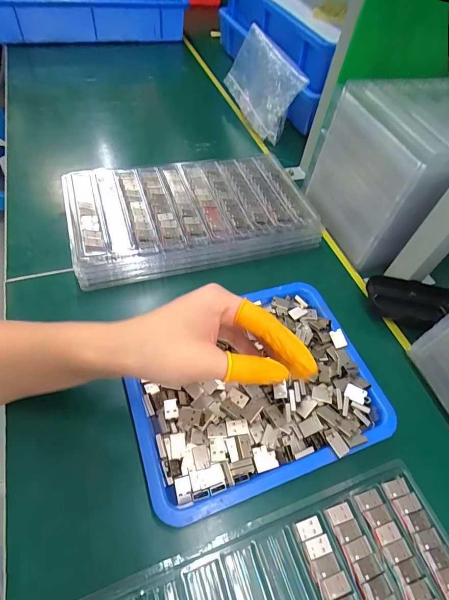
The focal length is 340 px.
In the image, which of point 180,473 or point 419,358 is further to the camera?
point 419,358

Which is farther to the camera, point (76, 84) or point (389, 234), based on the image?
point (76, 84)

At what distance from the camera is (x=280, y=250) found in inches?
17.06

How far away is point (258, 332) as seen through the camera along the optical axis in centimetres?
22.9

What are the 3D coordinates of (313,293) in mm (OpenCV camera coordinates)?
(97, -7, 376)

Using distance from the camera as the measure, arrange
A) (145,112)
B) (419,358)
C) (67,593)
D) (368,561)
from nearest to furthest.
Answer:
(67,593), (368,561), (419,358), (145,112)

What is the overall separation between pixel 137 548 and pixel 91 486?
0.060 meters

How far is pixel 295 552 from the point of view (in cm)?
25.4

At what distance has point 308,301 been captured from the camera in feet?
1.222

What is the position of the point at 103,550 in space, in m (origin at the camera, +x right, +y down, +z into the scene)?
(-0.089, 0.182, 0.251)

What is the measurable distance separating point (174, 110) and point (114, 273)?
0.603 metres

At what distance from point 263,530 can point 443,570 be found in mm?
136

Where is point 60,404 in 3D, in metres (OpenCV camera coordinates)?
(-0.145, 0.093, 0.306)

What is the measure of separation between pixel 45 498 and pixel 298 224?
36.8 cm

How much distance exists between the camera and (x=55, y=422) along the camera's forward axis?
29.8cm

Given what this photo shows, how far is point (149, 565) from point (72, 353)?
16.1 cm

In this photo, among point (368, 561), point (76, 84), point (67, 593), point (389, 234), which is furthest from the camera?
point (76, 84)

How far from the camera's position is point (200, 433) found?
286 mm

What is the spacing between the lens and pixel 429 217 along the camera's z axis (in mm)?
354

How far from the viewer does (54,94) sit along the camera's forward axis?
2.062ft

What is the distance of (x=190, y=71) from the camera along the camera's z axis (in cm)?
74.2

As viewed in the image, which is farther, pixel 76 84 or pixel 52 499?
pixel 76 84

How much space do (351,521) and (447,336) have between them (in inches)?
7.26
